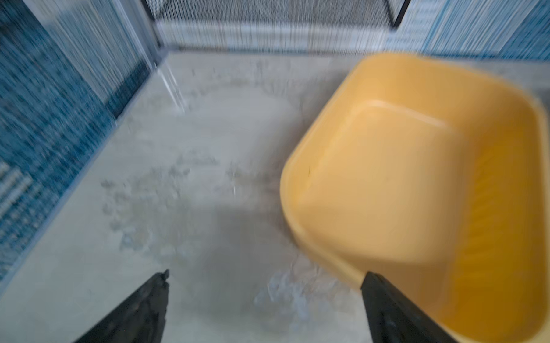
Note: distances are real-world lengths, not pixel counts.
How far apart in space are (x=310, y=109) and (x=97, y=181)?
273mm

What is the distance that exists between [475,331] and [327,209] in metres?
0.12

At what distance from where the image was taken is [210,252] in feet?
0.61

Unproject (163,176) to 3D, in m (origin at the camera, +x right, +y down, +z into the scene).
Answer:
(-0.129, 0.005, 0.233)

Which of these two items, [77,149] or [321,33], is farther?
[321,33]

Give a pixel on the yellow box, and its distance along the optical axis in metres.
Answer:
(413, 179), 0.219 metres

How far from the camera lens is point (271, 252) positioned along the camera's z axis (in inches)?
7.30

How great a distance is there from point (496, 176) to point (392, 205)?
92 mm

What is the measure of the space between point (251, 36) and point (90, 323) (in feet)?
1.35

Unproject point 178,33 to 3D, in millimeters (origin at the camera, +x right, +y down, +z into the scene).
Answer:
(-179, -241, 372)

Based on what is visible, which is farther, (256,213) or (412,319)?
(256,213)

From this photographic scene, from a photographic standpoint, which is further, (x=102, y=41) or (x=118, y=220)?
(x=102, y=41)

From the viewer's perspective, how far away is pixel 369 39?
355 millimetres

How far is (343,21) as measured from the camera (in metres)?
0.34

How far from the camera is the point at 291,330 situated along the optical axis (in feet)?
0.51

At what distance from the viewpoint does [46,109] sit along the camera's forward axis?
0.816ft

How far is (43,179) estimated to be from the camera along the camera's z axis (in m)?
0.25

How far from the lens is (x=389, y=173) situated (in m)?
0.22
